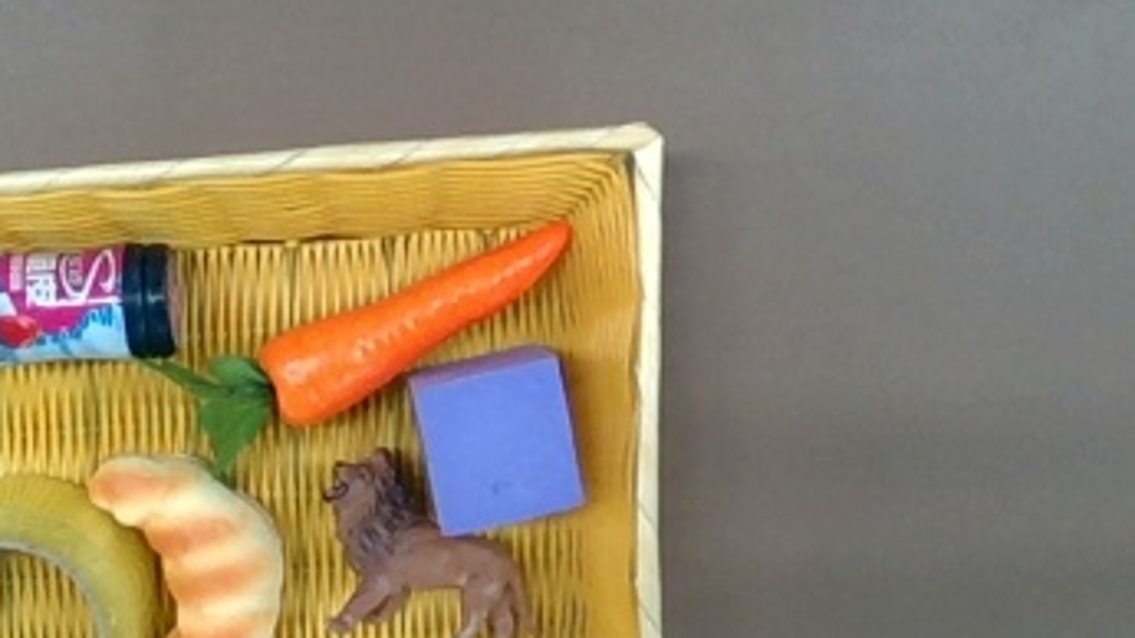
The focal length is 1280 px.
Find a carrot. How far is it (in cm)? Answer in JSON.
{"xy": [333, 360], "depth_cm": 52.7}
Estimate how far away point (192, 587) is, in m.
0.540
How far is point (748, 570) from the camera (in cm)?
58.3
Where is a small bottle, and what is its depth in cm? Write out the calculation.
Location: (100, 300)
Edge pixels: (74, 253), (79, 358)
Apparent span = √((79 − 74)² + (358 − 253)²) = 105 px
Physical span ≈ 4.2 cm
Depth = focal length × physical span / apparent span = 1280 × 4.2 / 105 = 51.2 cm
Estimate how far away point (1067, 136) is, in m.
0.553
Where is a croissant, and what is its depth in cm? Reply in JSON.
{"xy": [215, 540], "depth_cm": 53.6}
